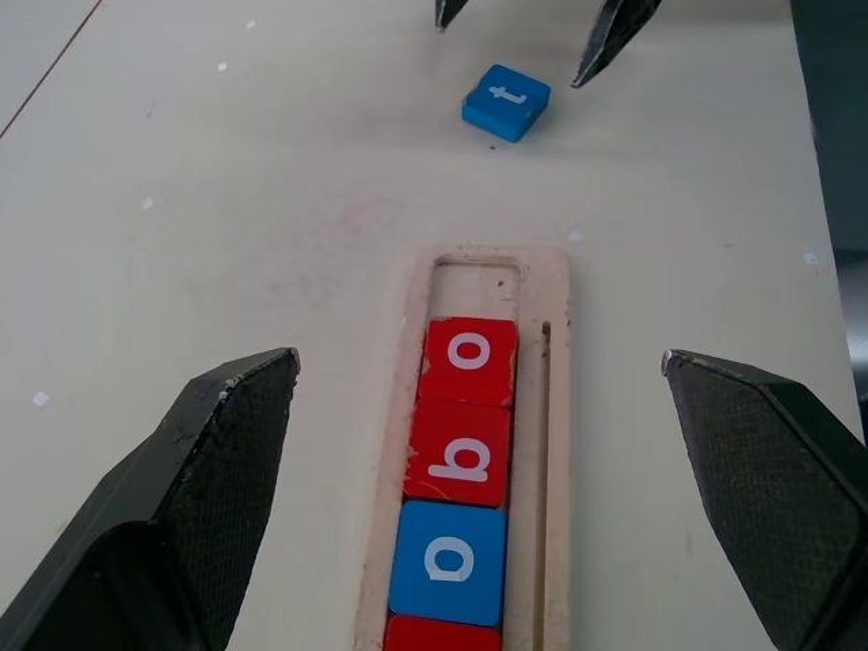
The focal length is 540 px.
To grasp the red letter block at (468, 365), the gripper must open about 0.029 m.
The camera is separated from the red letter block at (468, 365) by 0.178 m.
